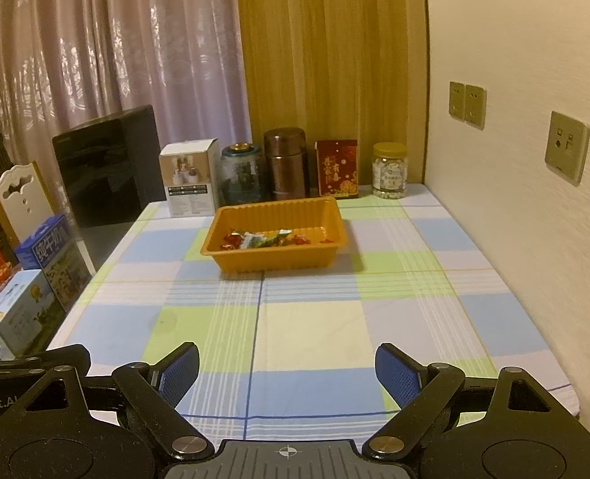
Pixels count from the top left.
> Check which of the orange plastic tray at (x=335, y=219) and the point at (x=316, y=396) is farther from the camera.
the orange plastic tray at (x=335, y=219)
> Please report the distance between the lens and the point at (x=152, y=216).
around 90.4 cm
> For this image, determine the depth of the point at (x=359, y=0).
around 71.6 cm
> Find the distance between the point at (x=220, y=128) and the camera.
around 169.1 cm
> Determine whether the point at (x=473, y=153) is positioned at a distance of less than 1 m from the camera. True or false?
true
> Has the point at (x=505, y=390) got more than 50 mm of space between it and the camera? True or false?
true
